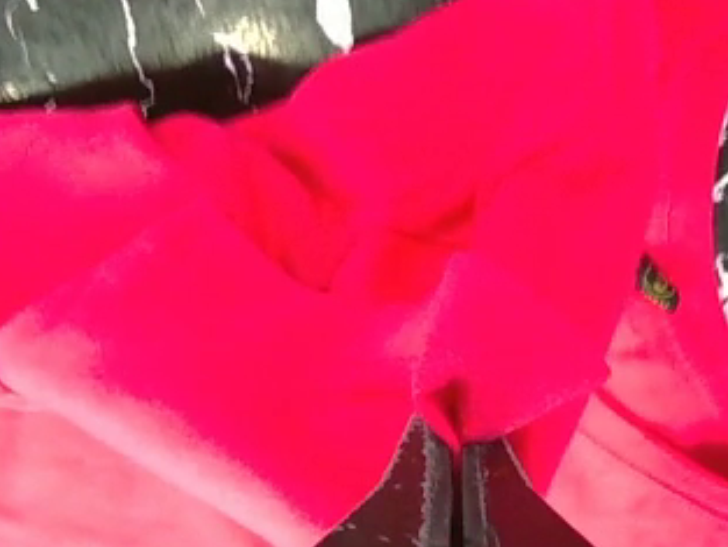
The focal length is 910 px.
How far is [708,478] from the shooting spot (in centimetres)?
31.3

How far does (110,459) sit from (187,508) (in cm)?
3.7

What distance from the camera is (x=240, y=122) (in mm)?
301

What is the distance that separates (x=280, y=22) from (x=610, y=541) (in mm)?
227

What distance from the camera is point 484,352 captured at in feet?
0.453

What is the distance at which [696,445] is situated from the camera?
31.5 centimetres

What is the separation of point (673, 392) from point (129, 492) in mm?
226

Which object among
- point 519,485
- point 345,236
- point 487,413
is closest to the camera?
point 519,485

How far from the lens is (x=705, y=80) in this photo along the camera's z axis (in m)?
0.260

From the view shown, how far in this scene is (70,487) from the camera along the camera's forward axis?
15.48 inches

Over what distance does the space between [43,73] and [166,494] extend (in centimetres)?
17.3

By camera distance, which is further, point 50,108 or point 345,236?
point 50,108

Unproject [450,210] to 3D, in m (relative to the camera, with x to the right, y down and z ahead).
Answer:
(0.027, -0.019, 0.284)

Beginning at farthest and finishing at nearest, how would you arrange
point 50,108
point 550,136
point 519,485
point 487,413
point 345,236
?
point 50,108
point 345,236
point 550,136
point 487,413
point 519,485

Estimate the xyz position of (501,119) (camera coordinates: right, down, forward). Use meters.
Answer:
(0.041, -0.045, 0.268)

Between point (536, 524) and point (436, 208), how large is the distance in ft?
0.642

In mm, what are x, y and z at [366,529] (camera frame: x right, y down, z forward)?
(0, 27, 96)

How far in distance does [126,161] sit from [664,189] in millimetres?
170

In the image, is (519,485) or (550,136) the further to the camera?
(550,136)

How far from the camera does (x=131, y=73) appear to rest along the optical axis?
0.310 metres

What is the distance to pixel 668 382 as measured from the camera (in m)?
0.308

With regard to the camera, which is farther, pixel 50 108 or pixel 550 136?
pixel 50 108

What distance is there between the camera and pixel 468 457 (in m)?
0.121
